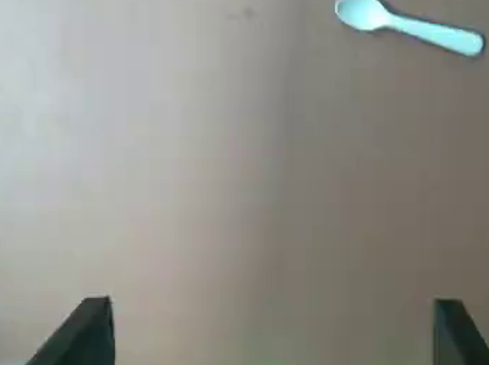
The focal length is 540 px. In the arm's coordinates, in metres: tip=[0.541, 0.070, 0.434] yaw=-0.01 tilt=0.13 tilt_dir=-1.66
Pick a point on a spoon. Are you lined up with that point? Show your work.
Spoon: at (363, 11)
Where the gripper would land: (304, 67)
Gap right in the image ≈ 0.061 m
Gap up in the image ≈ 0.058 m
Image right, in the arm's axes = (cos(yaw), sin(yaw)) = (cos(-0.01), sin(-0.01)) = (1.000, -0.010)
Image up, in the arm's axes = (-sin(yaw), cos(yaw)) = (0.010, 1.000)
Move = gap right × image right + gap up × image up = 0.061 × (1.000, -0.010) + 0.058 × (0.010, 1.000) = (0.062, 0.057) m
New position = tip + move = (0.541, 0.070) + (0.062, 0.057) = (0.603, 0.127) m
Length of the move = √(0.062² + 0.057²) = 0.084 m
Lined up (within 0.02 m)? 0.084 ≥ 0.02, so no
